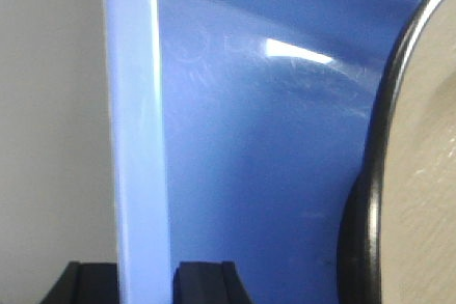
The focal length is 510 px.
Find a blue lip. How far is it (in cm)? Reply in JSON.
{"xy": [139, 130], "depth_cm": 11.1}
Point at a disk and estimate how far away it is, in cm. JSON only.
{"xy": [447, 211], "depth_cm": 20.9}
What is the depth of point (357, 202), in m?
0.128
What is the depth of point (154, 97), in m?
0.115
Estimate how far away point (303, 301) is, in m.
0.210
